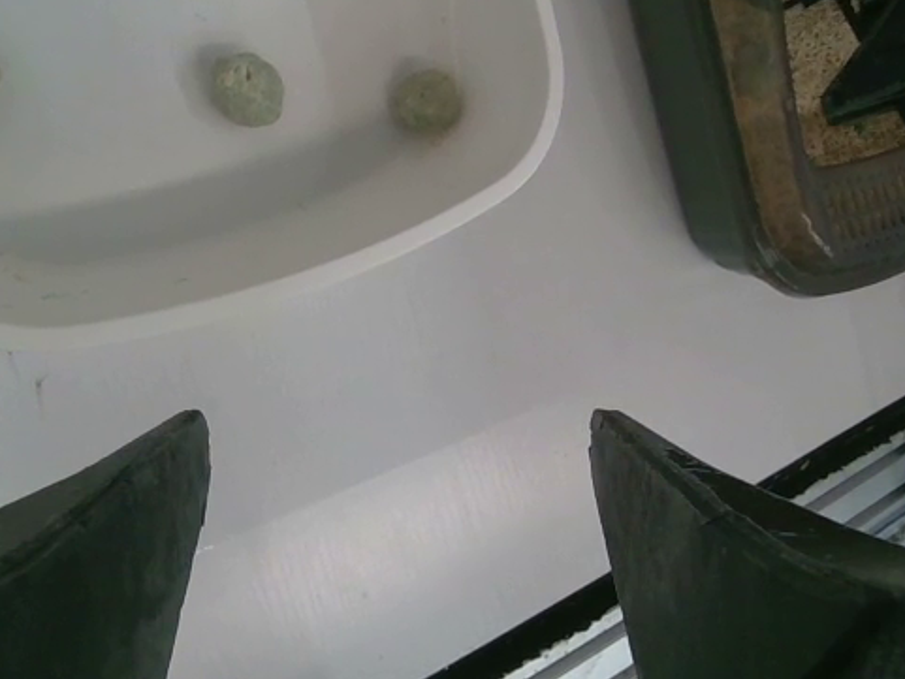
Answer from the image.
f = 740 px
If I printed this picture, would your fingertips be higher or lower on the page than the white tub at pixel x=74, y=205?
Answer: The fingertips are lower in the picture.
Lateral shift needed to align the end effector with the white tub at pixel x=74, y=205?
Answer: About 13.5 centimetres to the left.
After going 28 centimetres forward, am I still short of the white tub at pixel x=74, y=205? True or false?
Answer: False
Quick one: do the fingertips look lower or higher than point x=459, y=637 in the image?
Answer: The fingertips are higher in the image.
